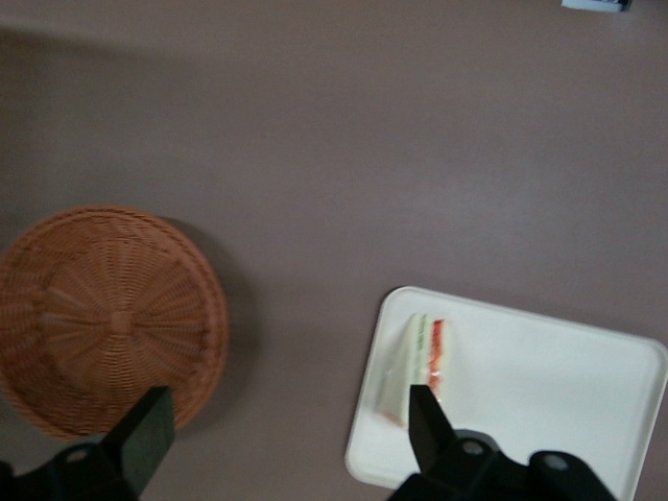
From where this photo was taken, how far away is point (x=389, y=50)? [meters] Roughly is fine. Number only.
0.51
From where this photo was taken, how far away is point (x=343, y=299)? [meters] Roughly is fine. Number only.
0.52
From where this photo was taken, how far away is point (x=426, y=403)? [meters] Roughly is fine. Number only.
0.13
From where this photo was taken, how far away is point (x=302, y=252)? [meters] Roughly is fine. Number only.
0.52
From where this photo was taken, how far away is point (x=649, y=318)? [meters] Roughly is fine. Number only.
0.52
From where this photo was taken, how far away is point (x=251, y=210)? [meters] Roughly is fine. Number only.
0.52
